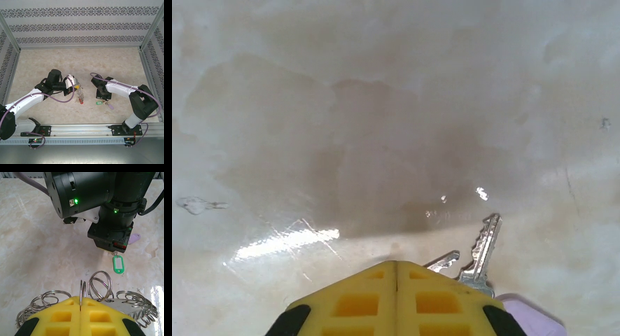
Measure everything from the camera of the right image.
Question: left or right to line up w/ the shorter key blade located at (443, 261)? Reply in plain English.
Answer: The shorter key blade located at (443, 261) is positioned to the gripper's right.

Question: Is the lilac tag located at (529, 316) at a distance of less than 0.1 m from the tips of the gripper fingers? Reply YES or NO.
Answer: YES

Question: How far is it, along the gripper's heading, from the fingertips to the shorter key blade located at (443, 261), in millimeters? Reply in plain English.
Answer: The approach-axis offset between the TCP and the shorter key blade located at (443, 261) is 19 mm.

